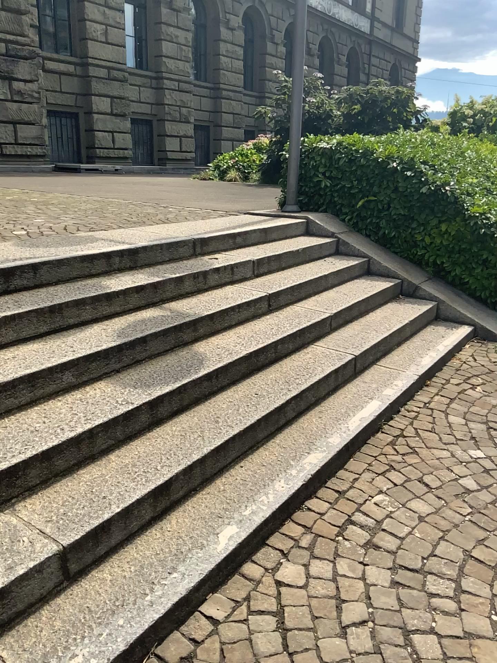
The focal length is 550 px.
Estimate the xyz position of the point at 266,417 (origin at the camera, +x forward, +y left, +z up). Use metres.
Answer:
(2.58, -0.09, -0.43)

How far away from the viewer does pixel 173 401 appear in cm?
248

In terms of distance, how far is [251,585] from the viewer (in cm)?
188

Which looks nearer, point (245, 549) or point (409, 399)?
point (245, 549)

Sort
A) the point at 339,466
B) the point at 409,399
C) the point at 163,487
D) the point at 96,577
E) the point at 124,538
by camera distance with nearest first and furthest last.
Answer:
the point at 96,577 → the point at 124,538 → the point at 163,487 → the point at 339,466 → the point at 409,399

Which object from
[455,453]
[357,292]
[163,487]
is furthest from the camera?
[357,292]

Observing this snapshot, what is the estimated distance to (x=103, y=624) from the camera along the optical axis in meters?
1.62

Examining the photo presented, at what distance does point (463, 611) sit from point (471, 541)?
399 mm

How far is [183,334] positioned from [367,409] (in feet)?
3.58

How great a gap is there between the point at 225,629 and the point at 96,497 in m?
0.62

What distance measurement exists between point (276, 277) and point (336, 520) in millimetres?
2104

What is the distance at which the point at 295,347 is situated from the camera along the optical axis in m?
3.32

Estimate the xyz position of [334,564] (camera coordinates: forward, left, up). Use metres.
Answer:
(2.00, -0.31, -0.87)

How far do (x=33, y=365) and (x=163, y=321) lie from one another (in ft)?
2.64

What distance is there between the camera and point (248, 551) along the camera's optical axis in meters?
1.97

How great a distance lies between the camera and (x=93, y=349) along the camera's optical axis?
2.52 metres

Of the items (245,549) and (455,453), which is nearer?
(245,549)

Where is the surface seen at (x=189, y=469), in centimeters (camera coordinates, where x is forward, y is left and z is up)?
(212, 23, -56)

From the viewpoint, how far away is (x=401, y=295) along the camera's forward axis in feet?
14.8

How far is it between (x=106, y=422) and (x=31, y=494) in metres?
0.39

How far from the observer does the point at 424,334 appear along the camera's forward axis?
4.09m

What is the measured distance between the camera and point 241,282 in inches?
147
